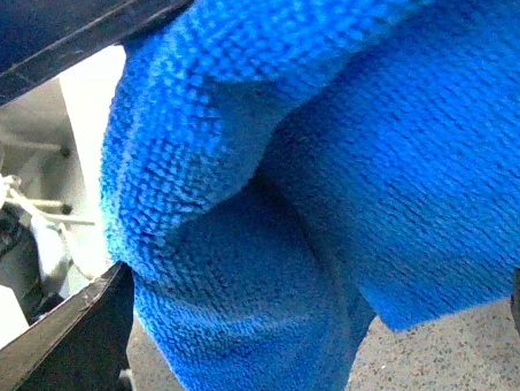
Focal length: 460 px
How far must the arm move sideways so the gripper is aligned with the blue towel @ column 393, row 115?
Maybe 0.016 m to the right.
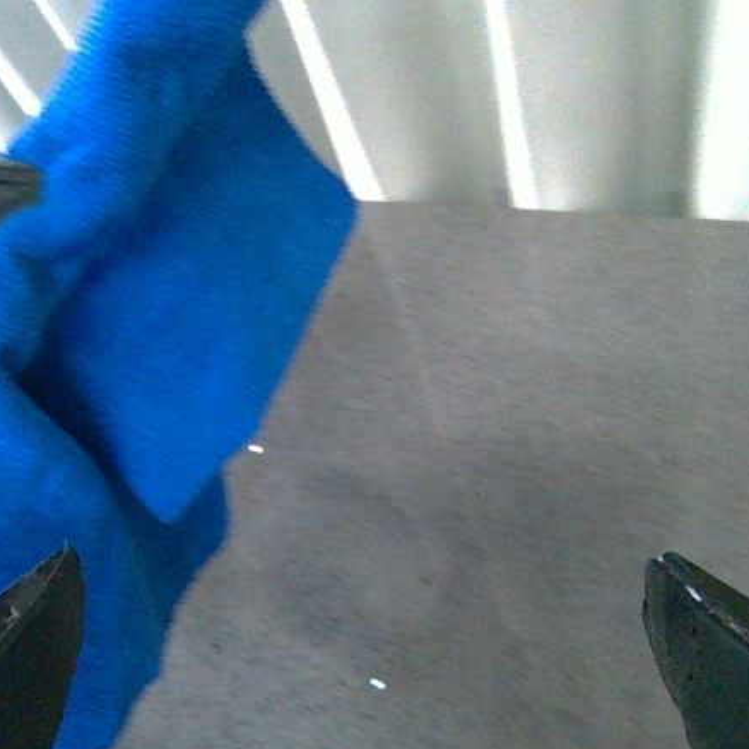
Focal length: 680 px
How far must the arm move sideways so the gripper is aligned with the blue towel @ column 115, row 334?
Maybe 0.073 m to the left.
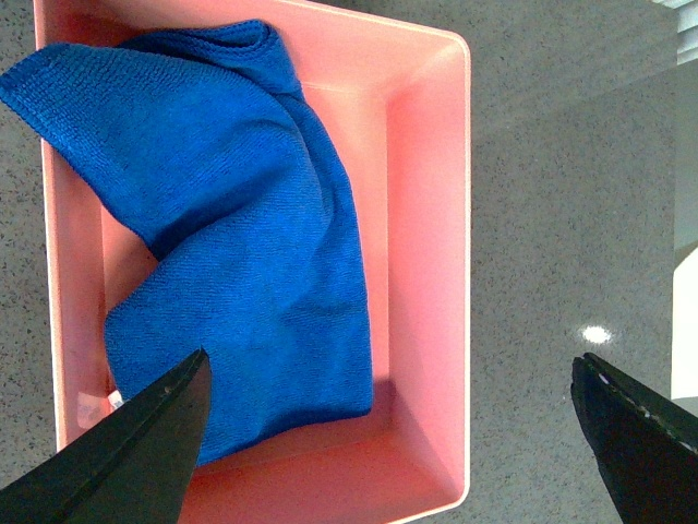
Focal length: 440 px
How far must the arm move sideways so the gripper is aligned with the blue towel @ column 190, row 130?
Maybe 0.099 m to the left.
